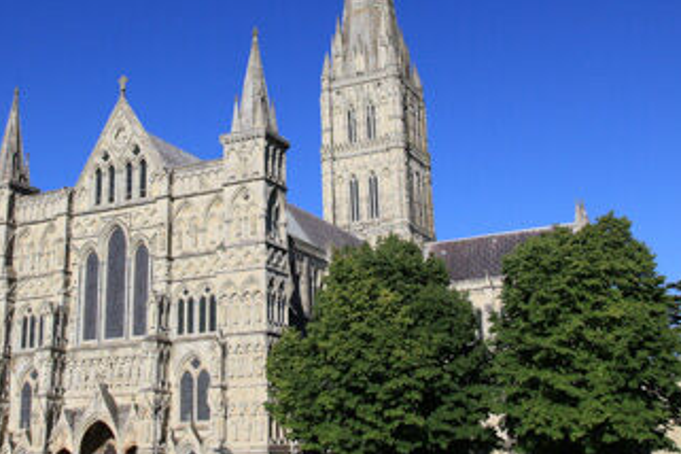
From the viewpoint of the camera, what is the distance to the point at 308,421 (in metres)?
46.9

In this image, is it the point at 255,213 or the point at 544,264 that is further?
the point at 255,213

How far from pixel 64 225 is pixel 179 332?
11.6 meters

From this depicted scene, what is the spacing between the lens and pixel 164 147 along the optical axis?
207 ft

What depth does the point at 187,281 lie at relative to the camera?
189 feet

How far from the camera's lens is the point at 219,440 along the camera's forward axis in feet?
176

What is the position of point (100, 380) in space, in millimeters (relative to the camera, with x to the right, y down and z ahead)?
(-14616, 9353, 58179)

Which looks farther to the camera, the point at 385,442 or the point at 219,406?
the point at 219,406

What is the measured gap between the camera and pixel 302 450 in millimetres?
47902

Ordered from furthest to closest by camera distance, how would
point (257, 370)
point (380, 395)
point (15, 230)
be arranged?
point (15, 230) > point (257, 370) > point (380, 395)

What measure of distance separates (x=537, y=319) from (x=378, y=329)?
7209mm

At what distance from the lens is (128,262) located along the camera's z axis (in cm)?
5991

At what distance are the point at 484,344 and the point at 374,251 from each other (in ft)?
23.9

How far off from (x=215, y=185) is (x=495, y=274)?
23.9 meters

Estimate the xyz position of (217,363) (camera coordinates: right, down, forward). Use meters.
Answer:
(-7.05, 7.79, 54.80)

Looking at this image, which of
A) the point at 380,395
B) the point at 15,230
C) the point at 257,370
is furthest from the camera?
the point at 15,230

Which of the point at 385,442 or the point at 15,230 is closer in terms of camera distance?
the point at 385,442

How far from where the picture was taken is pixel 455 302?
48.5m

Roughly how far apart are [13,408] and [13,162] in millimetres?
16917

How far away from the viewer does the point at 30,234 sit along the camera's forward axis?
6357cm

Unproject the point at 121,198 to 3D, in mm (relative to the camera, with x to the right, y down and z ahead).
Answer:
(-14166, -1830, 61094)

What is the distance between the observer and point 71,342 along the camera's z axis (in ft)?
199

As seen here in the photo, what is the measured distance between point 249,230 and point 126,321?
10.3 m
